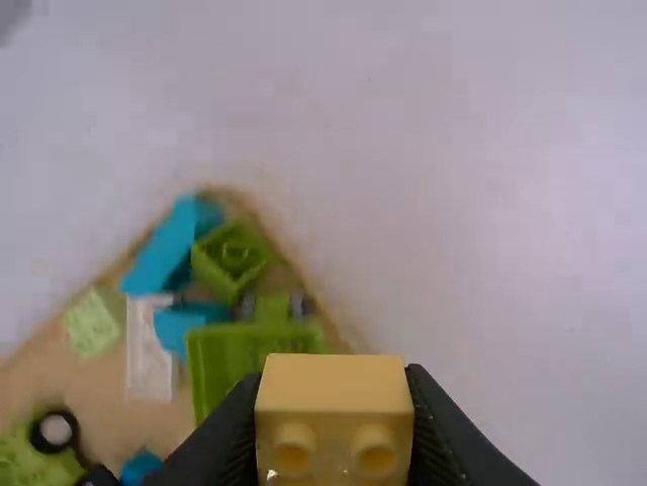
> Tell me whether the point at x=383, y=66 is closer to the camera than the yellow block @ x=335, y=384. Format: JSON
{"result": false}
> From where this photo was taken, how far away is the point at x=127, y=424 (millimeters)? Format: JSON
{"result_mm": 263}
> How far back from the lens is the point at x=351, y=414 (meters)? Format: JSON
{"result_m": 0.077}
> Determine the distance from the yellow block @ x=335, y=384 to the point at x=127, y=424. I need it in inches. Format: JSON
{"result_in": 9.6}
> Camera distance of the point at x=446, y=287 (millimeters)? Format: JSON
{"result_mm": 206}
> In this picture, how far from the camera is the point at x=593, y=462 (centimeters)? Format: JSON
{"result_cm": 19.2}
